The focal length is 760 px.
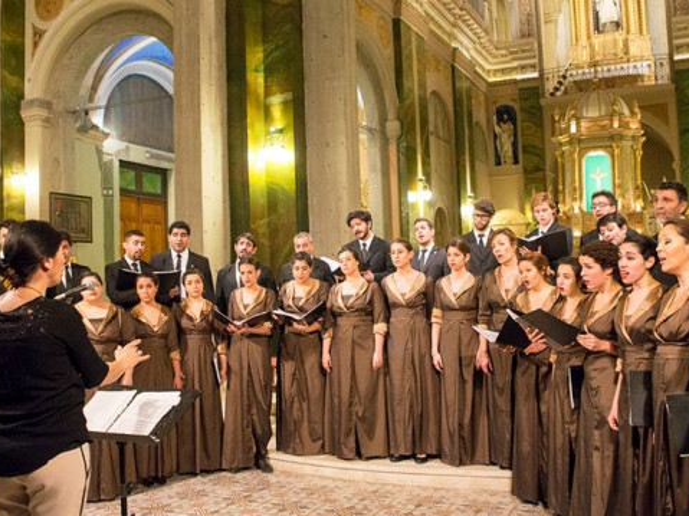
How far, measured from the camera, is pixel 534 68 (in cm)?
2140

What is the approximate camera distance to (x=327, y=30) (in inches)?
381

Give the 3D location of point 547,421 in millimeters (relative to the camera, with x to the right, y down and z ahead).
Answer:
(1290, 1043, 4846)

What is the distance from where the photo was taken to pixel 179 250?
6.79 metres

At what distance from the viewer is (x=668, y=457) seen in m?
3.71

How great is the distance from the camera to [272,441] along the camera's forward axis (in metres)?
7.05

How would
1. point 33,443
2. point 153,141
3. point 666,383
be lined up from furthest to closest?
point 153,141, point 666,383, point 33,443

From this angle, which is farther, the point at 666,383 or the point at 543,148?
the point at 543,148

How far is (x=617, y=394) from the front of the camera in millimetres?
4013

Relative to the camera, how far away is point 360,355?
6.07 metres

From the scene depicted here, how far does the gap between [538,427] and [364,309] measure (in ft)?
5.52

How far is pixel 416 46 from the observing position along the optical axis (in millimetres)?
14760

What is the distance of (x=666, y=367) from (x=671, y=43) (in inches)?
742

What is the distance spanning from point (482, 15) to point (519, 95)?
2.42 metres

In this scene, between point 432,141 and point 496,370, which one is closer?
point 496,370

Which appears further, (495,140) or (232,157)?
(495,140)

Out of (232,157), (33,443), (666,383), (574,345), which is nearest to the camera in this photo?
(33,443)

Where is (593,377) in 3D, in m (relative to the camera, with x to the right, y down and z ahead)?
(1.38, 0.66, 4.21)

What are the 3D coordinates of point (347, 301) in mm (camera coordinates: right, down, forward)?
(23, 342, 6055)

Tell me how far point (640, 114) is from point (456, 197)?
6.14 m

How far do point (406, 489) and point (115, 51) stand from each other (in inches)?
404

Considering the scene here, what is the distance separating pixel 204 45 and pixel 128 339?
191 inches

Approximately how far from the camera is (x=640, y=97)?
66.0 feet
